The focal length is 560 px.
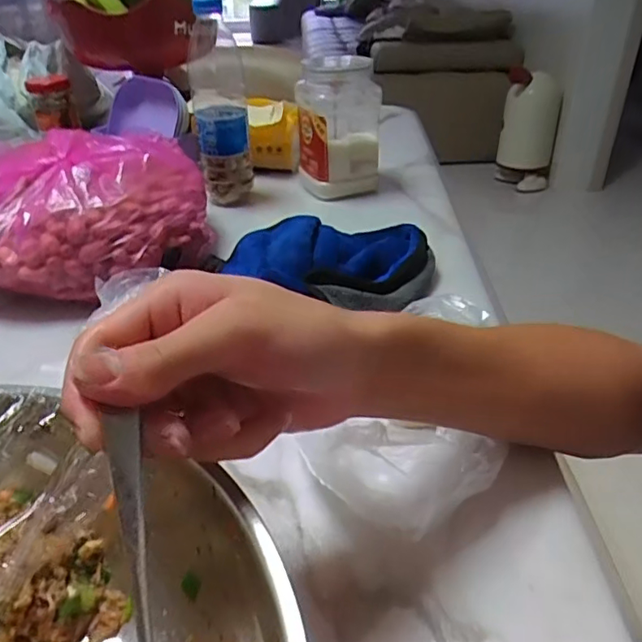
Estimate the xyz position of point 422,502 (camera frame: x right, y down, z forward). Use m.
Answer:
(0.055, 0.097, 0.299)

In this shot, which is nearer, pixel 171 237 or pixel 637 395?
pixel 637 395

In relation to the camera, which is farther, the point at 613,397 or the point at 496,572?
the point at 613,397

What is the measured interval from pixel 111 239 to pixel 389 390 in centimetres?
32.3

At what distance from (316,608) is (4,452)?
185mm

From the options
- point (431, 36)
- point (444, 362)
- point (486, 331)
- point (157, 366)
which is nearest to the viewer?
point (157, 366)

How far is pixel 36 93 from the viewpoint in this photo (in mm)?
822

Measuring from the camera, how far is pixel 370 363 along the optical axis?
258mm

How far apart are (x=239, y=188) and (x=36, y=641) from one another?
528 millimetres

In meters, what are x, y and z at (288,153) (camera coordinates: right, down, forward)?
(-0.044, -0.227, 0.760)

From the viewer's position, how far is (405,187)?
29.45 inches

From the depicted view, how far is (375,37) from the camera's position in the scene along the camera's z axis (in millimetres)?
2495

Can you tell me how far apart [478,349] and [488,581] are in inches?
4.70

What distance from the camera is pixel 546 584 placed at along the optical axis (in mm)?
286

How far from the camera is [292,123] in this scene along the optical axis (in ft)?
2.50

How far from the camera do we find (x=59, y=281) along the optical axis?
486 mm

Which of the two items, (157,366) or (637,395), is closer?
(157,366)

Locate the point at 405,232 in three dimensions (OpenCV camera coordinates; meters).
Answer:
(0.087, -0.091, 0.577)

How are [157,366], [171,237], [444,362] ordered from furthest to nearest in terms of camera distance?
[171,237] > [444,362] > [157,366]

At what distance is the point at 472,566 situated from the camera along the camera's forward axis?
0.29 m

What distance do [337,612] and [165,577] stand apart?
0.283ft

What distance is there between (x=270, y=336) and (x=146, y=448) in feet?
0.20

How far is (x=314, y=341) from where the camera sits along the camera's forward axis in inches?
8.92
